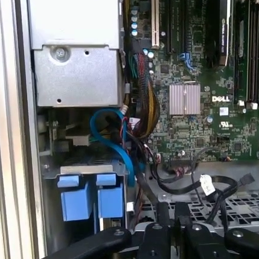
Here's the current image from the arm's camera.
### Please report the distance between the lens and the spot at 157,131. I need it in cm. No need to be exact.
I'd say 34 cm.

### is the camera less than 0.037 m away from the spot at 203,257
no

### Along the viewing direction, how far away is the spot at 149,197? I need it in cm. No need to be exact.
24 cm.

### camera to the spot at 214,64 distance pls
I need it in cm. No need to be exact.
It's about 28 cm away.

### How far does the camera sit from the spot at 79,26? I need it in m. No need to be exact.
It's roughly 0.19 m from the lens.

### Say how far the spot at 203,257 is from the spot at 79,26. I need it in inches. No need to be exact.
roughly 7 in

